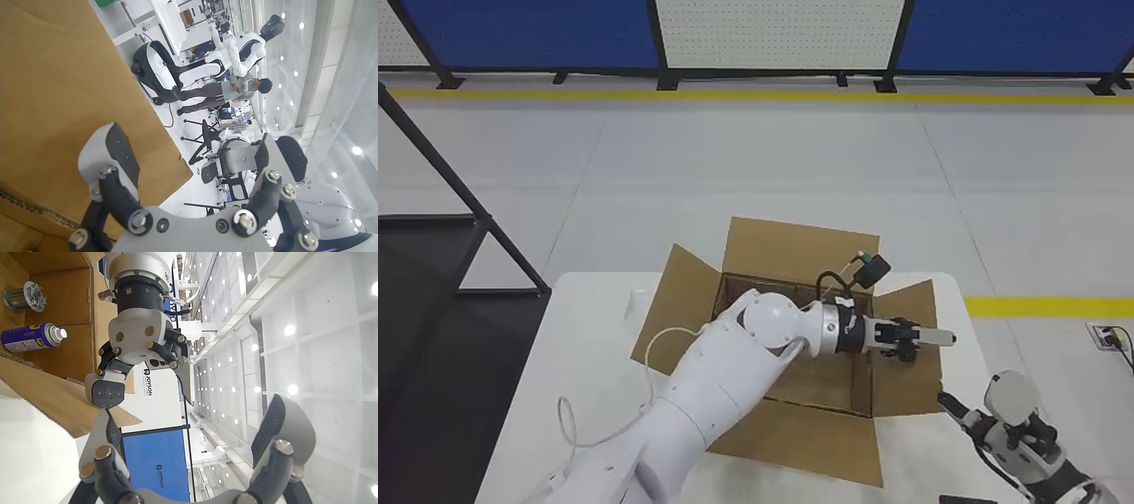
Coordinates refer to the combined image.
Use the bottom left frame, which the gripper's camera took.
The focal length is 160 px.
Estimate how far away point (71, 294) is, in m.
0.348
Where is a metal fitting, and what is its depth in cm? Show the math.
Position in the image: (24, 296)
Endpoints: (24, 283), (24, 310)
Apparent span = 310 - 283 = 27 px
Real span ≈ 4.9 cm
Depth = focal length · real span / apparent span = 160 · 4.9 / 27 = 29.0 cm
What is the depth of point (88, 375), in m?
0.197
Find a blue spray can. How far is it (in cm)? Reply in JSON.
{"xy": [30, 337], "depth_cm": 27.6}
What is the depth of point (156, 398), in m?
2.481
